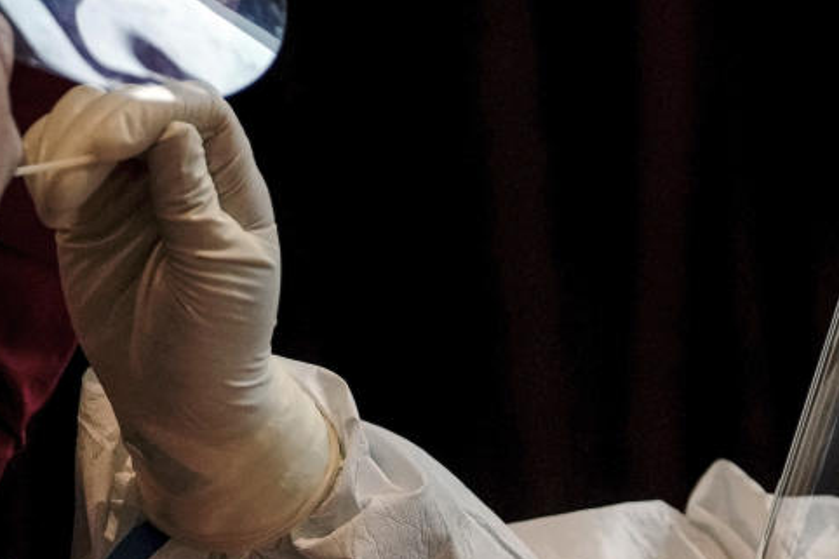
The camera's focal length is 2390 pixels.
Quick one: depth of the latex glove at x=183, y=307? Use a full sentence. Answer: The range from the camera to the latex glove at x=183, y=307 is 36.2 in.
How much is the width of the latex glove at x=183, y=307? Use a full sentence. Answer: The width across the latex glove at x=183, y=307 works out to 3.2 in.
